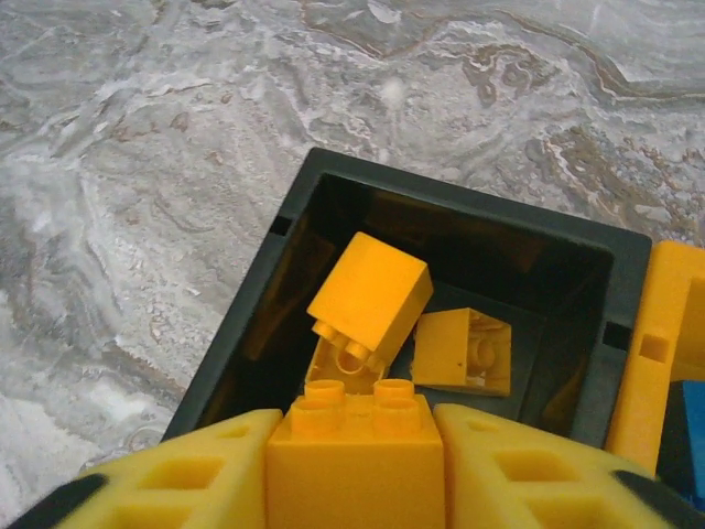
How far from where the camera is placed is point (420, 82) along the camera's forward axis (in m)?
0.265

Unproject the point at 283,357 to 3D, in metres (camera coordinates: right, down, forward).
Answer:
(-0.029, 0.038, 0.179)

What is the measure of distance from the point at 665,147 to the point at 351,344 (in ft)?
0.653

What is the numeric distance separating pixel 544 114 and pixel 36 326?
31.7cm

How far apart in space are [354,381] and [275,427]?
10.0 cm

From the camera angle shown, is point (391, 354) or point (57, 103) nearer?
point (391, 354)

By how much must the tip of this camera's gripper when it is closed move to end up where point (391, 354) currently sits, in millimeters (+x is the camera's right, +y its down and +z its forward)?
(14, 0, 79)

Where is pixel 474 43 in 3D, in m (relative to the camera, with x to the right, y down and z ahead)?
(0.076, -0.140, 0.269)

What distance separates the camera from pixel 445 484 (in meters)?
0.080

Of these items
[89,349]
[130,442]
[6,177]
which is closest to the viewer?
[130,442]

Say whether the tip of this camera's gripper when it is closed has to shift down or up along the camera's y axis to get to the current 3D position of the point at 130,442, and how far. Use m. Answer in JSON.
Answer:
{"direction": "down", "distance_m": 0.054}

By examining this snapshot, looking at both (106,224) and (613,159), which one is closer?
(613,159)

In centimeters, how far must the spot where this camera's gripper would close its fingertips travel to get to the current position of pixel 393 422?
1.8

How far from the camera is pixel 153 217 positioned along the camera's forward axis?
10.29 inches

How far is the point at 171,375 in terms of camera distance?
22.4 cm

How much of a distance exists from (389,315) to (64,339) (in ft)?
0.648

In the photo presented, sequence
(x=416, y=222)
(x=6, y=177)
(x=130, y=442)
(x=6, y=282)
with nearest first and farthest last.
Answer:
1. (x=416, y=222)
2. (x=130, y=442)
3. (x=6, y=282)
4. (x=6, y=177)

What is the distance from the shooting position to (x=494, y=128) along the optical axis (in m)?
0.245

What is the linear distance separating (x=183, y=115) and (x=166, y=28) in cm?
9.0

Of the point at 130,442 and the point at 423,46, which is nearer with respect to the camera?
the point at 130,442

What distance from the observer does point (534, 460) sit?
0.232 feet

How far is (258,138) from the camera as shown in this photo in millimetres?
270

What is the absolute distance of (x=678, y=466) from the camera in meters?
0.152

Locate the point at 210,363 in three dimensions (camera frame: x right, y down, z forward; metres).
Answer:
(-0.047, 0.032, 0.140)

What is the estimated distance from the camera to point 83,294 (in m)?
0.250

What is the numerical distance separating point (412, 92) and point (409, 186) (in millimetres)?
138

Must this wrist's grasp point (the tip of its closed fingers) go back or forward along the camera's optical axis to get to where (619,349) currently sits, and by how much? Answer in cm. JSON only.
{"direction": "forward", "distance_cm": 2.8}
